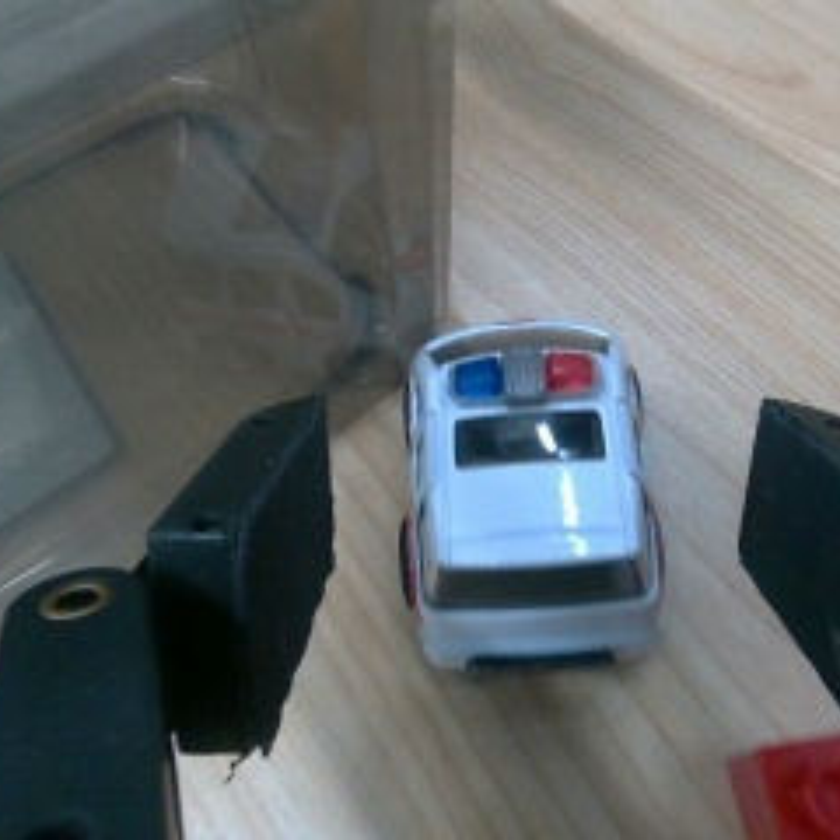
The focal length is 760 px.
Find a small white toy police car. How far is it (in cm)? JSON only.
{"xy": [530, 488], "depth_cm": 9.2}
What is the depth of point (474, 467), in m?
0.094
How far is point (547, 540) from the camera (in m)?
0.089
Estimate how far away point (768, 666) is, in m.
0.127
